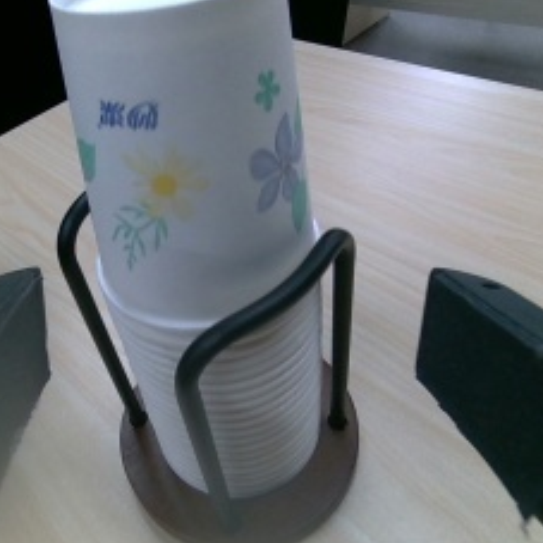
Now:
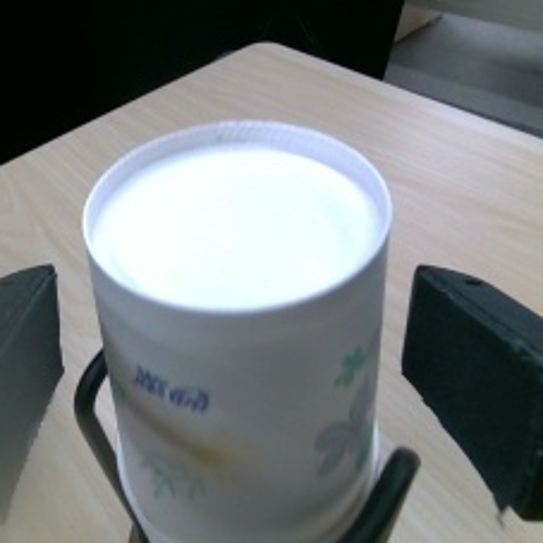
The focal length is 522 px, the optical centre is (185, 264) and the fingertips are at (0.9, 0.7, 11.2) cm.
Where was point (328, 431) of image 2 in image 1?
[258, 156]
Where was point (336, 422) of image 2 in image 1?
[263, 149]
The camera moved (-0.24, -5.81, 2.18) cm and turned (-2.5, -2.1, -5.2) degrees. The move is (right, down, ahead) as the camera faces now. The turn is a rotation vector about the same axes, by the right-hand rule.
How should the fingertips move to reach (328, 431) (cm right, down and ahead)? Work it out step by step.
In image 1: (258, 156)
Lens distortion: small
Without the rotation = (258, 156) rotated by (2.5, 2.1, 5.2) degrees = (289, 139)
Parallax in y = 139 − 431 = -292 px
Pixels from centre = 139 − 264 = -125 px
Depth = (focal length × move down − pixels from centre × move ahead) / parallax = (522 × (-5.81) − (-125) × 2.18) / (-292) = (-3032.82 − (-272.5)) / (-292) = -2760.32 / (-292) = 9.5 cm
Right of the camera = (x − centre x) × depth / focal length = (328 − 185) × 9.5 / 522 = 2.6 cm
Down from the camera = (y − centre y) × depth / focal length = (431 − 264) × 9.5 / 522 = 3.0 cm
Offset = (right, down, depth) − fingertips = (2.6, 3.0, 9.5) − (0.9, 0.7, 11.2) = (1.7, 2.3, -1.7) cm
Between the fingers? maybe
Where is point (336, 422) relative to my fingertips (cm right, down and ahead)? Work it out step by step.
In image 1: (263, 149)
Lens distortion: small
Without the rotation = (263, 149) rotated by (2.5, 2.1, 5.2) degrees = (295, 133)
Parallax in y = 133 − 422 = -289 px
Pixels from centre = 133 − 264 = -131 px
Depth = (focal length × move down − pixels from centre × move ahead) / parallax = (522 × (-5.81) − (-131) × 2.18) / (-289) = (-3032.82 − (-285.58)) / (-289) = -2747.24 / (-289) = 9.5 cm
Right of the camera = (x − centre x) × depth / focal length = (336 − 185) × 9.5 / 522 = 2.7 cm
Down from the camera = (y − centre y) × depth / focal length = (422 − 264) × 9.5 / 522 = 2.9 cm
Offset = (right, down, depth) − fingertips = (2.7, 2.9, 9.5) − (0.9, 0.7, 11.2) = (1.8, 2.2, -1.7) cm
Between the fingers? maybe
